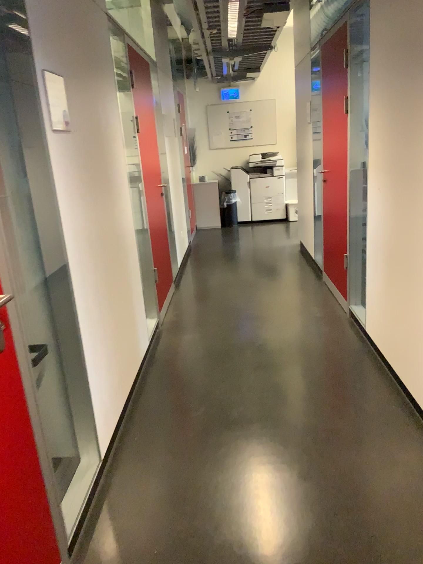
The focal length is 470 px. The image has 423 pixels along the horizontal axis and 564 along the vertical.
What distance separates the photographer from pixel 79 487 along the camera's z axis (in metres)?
1.96

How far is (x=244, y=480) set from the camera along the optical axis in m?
2.01

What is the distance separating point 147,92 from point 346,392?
9.67 feet

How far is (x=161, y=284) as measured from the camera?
155 inches

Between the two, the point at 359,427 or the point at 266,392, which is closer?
the point at 359,427

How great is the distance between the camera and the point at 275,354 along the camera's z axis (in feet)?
10.3

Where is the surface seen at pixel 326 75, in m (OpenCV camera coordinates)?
(0.94, -1.64, 3.82)

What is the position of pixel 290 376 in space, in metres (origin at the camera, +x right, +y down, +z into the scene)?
(0.49, 0.61, 2.84)

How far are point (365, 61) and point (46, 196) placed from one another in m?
2.14

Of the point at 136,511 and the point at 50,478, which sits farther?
the point at 136,511

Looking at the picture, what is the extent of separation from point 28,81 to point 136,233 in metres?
1.87

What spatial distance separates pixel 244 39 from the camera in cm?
448

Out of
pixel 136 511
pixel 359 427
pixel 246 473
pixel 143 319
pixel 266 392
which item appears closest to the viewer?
pixel 136 511

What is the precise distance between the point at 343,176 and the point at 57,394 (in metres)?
2.58

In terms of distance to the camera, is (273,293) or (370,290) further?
(273,293)

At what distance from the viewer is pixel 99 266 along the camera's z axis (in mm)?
2285

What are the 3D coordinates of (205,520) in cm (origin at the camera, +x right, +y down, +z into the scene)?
(-2, 95, 181)

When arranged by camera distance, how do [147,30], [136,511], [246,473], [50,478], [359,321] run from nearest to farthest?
[50,478], [136,511], [246,473], [359,321], [147,30]

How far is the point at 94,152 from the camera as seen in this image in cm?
231

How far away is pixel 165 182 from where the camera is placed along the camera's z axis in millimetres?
4422

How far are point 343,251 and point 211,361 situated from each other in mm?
1381

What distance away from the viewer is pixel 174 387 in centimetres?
284

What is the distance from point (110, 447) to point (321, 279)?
2.95 meters
